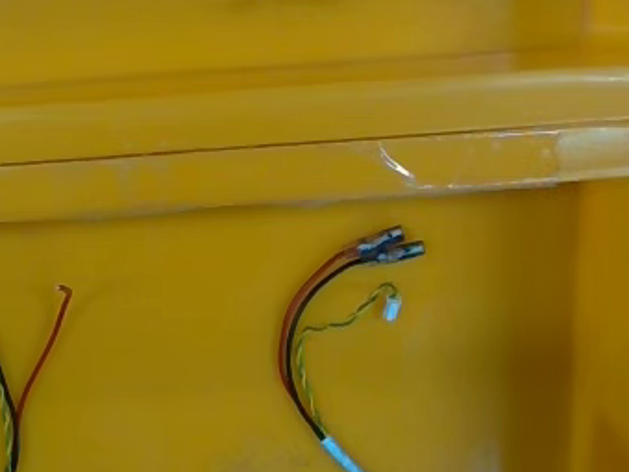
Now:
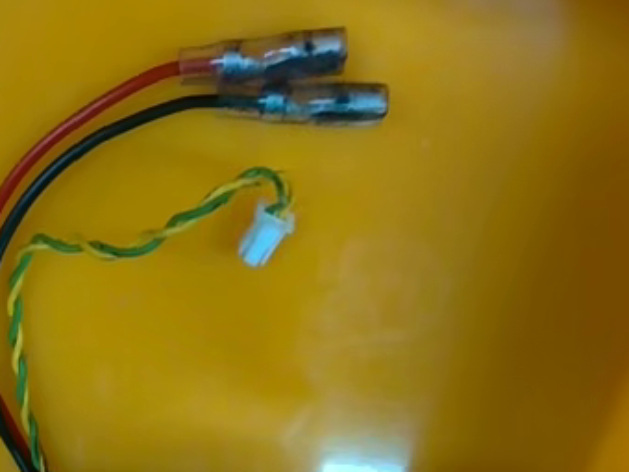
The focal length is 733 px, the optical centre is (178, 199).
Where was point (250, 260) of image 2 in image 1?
[388, 318]
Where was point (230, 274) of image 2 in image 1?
[382, 327]
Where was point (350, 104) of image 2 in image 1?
[410, 251]
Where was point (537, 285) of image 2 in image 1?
[511, 302]
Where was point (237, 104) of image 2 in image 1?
[368, 261]
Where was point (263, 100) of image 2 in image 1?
[378, 257]
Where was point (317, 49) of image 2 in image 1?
[392, 235]
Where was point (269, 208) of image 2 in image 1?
[390, 296]
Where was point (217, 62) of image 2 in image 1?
[358, 248]
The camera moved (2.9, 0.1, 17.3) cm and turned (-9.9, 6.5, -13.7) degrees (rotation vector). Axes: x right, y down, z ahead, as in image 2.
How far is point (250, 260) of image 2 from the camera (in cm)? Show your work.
Match in image 1: (388, 318)
Lens distortion: small
With the camera's turn undone = (388, 318) rotated by (9.9, -6.5, 13.7) degrees = (280, 225)
Shift in y = 225 - 260 = -35 px
Pixels from centre = 225 - 199 = 26 px
Depth = (focal length * move down - pixels from centre * move ahead) / shift = (733 * 0.1 - 26 * 17.3) / (-35) = (73.3 - 449.8) / (-35) = -376.5 / (-35) = 10.8 cm
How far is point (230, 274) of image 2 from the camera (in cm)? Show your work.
Match in image 1: (382, 327)
Lens distortion: small
With the camera's turn undone = (382, 327) rotated by (9.9, -6.5, 13.7) degrees = (273, 232)
Shift in x = 273 - 230 = 43 px
Pixels from centre = 273 - 178 = 95 px
Depth = (focal length * move right - pixels from centre * move ahead) / shift = (733 * 2.9 - 95 * 17.3) / 43 = (2125.7 - 1643.5) / 43 = 482.2 / 43 = 11.2 cm
